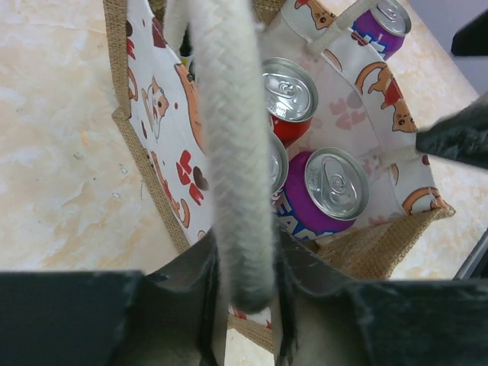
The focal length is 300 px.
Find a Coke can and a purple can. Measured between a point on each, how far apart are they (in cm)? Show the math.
Coke can: at (292, 97), depth: about 21.4 cm
Purple can: at (385, 24), depth: about 29.4 cm
Offset across the image: about 14.3 cm
Depth offset = 29.4 - 21.4 = 8.0 cm
Straight-line distance = sqrt(offset across the image^2 + depth offset^2) = sqrt(14.3^2 + 8.0^2) = 16.4 cm
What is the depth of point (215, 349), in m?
0.07
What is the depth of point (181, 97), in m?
0.15
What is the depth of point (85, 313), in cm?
3.1
